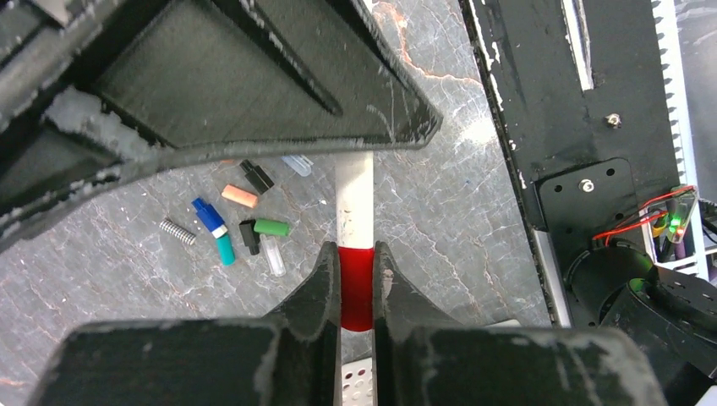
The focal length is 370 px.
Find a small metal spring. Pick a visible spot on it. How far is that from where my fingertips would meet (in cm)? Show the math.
Where the fingertips would meet: at (359, 250), depth ≈ 14.9 cm
Small metal spring: at (177, 232), depth ≈ 35.6 cm
Forward = object depth - fingertip depth = 35.6 - 14.9 = 20.7 cm
Right of the fingertips ≈ -18.0 cm
Down from the fingertips ≈ 0.9 cm
Straight-line distance = √(forward² + right² + down²) = √(20.7² + (-18.0)² + 0.9²) = 27.4 cm
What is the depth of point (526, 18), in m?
0.266
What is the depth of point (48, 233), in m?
0.385
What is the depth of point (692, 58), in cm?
26.0
